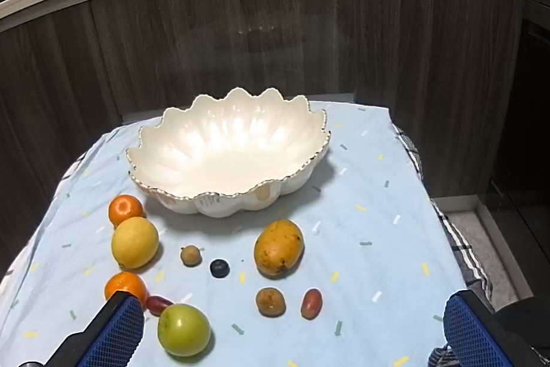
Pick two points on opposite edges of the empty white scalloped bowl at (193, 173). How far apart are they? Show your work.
Real span: about 27.5 cm
Edges: (129, 174), (328, 131)
Span in pixels = sqrt((328 - 129)^2 + (174 - 131)^2) = 204 px
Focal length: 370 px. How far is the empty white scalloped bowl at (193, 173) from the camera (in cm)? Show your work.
Depth = focal length * real span / span in pixels = 370 * 27.5 / 204 = 49.9 cm
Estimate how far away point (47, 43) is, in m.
0.71
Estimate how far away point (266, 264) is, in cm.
36.4
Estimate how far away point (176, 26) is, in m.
0.73
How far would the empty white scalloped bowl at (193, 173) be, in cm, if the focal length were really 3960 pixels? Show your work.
Depth = focal length * real span / span in pixels = 3960 * 27.5 / 204 = 533.8 cm
